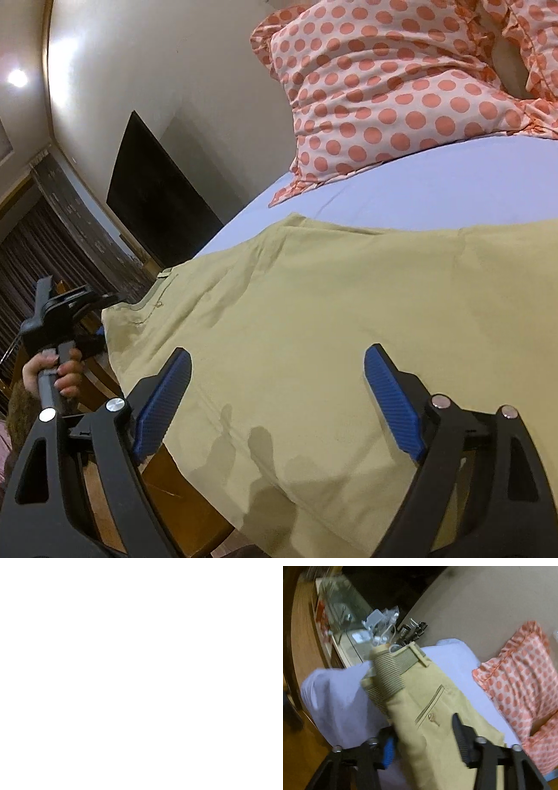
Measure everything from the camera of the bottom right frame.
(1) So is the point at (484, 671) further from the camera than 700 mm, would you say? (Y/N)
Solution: N
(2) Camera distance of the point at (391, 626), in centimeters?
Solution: 56.2 cm
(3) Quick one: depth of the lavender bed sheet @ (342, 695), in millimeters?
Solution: 138 mm
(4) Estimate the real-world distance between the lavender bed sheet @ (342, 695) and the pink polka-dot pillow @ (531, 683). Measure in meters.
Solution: 0.626 m
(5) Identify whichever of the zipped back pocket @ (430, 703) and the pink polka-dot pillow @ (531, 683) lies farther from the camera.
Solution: The pink polka-dot pillow
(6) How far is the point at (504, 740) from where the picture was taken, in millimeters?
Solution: 321 mm
